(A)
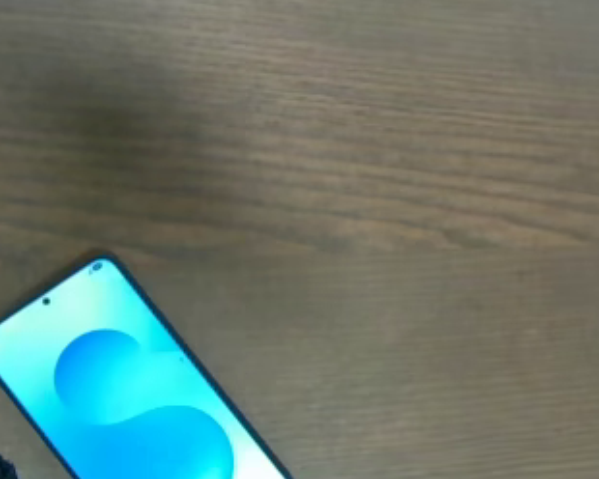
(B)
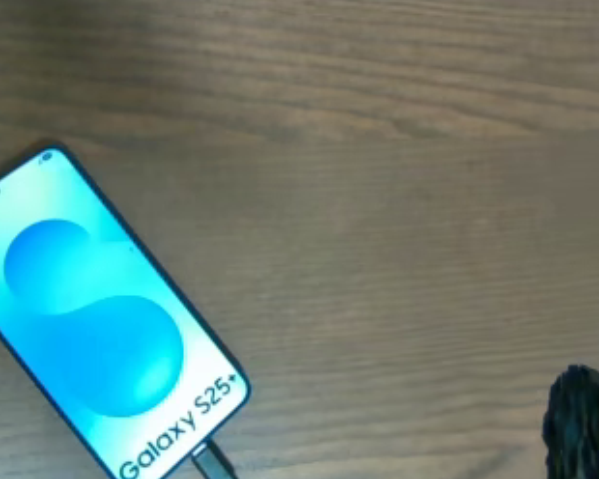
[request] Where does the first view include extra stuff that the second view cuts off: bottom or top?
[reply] Top.
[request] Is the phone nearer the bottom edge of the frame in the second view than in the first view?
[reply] No.
